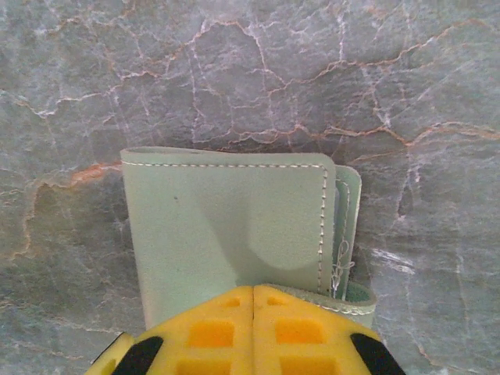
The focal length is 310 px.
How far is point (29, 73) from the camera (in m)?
0.125
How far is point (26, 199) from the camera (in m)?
0.147
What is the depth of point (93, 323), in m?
0.158
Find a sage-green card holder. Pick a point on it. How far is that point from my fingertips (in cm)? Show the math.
Where the fingertips would meet: pixel (254, 299), depth ≈ 9.3 cm
Sage-green card holder: pixel (223, 220), depth ≈ 9.4 cm
Ahead = object depth - fingertip depth = 9.4 - 9.3 = 0.1 cm
Right of the fingertips ≈ -1.0 cm
Down from the fingertips ≈ -2.4 cm
Total distance = √(ahead² + right² + down²) = √(0.1² + (-1.0)² + (-2.4)²) = 2.6 cm
